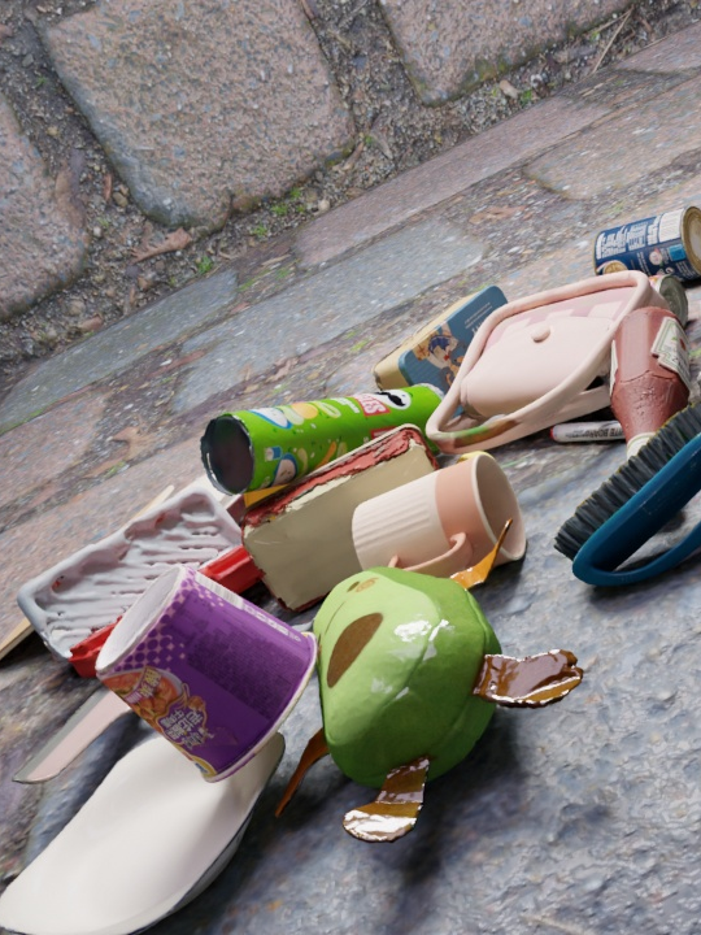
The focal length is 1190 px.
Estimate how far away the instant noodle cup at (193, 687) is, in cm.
73.0
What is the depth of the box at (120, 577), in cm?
101.8
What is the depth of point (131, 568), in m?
1.105
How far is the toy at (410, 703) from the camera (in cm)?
71.6
